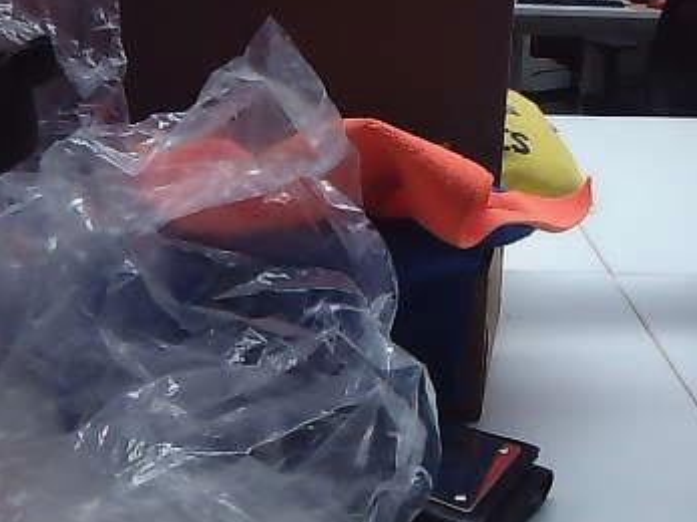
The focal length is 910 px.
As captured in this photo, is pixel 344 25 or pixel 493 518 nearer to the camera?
pixel 493 518

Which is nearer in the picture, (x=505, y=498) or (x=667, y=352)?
(x=505, y=498)

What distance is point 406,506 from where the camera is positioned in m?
0.357

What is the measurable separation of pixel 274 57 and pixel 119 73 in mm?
232

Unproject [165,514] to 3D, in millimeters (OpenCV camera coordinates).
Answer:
(-70, 97, 347)

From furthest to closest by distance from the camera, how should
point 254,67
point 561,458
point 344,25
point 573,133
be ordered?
point 573,133, point 344,25, point 561,458, point 254,67

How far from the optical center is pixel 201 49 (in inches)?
27.07

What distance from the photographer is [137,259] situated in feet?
1.285

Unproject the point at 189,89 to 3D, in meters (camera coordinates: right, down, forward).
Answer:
(-0.118, -0.128, 0.699)

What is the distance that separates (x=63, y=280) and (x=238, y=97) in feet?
0.474

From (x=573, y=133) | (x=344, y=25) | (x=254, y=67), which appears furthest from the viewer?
(x=573, y=133)

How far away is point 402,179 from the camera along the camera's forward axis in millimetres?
476

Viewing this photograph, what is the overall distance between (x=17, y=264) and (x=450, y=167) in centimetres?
20.9

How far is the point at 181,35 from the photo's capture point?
2.245ft

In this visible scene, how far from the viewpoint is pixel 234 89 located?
0.347m

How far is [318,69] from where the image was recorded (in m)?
0.693

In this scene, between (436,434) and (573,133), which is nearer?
(436,434)

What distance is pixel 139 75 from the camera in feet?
2.282

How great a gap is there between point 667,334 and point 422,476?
35.7 cm

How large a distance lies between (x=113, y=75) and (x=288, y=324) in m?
0.224

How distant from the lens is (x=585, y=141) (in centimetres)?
132.4

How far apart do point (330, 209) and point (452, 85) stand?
33.9cm

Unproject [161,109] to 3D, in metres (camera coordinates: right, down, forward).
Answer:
(-0.140, -0.114, 0.704)
